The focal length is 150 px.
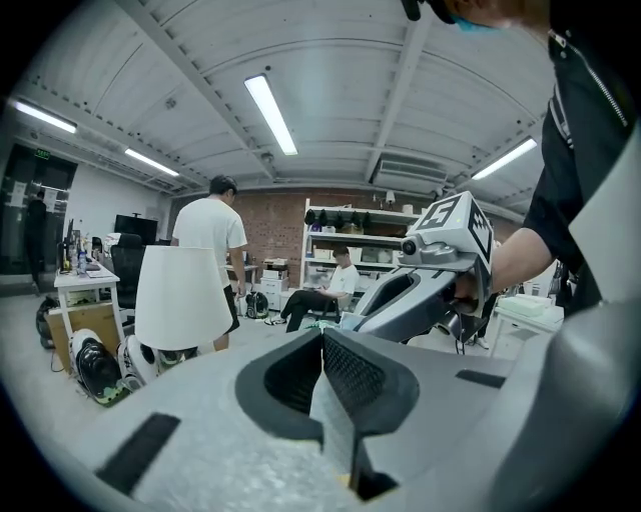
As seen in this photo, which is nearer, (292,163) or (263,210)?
(292,163)

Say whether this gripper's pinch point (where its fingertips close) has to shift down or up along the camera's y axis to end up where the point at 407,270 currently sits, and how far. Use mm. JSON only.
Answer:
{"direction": "up", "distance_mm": 35}

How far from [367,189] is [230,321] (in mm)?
3385

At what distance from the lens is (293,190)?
127.18 inches

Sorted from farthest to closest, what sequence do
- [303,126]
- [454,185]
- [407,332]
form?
[454,185] > [303,126] > [407,332]

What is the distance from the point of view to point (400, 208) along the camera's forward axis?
297.5cm

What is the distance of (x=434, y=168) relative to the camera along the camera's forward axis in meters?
2.069

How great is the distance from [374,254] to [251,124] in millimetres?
2810

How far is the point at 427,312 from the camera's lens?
104mm

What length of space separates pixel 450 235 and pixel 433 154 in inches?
122.01

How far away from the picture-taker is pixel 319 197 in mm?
3174

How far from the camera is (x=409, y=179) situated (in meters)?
2.396

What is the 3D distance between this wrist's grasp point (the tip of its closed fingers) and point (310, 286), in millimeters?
2499

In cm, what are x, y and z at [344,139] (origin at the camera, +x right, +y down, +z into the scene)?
(38.4, -186.0, 206.5)

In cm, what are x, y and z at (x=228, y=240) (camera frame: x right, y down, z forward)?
(-62.0, -9.8, 93.4)

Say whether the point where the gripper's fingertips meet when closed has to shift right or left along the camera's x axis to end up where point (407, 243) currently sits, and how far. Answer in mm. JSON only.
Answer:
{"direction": "right", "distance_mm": 96}

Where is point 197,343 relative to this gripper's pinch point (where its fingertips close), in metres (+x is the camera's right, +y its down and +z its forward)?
(-0.214, 0.097, 0.081)

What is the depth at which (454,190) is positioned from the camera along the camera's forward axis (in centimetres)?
237.9

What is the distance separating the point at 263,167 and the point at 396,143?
2.441 metres

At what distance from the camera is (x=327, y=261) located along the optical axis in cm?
241.8

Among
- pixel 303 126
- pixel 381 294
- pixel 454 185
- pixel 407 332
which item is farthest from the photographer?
pixel 454 185

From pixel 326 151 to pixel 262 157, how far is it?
112.6cm

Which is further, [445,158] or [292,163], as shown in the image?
[292,163]

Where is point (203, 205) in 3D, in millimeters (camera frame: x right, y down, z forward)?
(-762, -325, 822)

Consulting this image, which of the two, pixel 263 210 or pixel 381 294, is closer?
pixel 381 294

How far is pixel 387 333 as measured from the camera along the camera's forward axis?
10.8 cm

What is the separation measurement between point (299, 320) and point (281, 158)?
2.931 metres
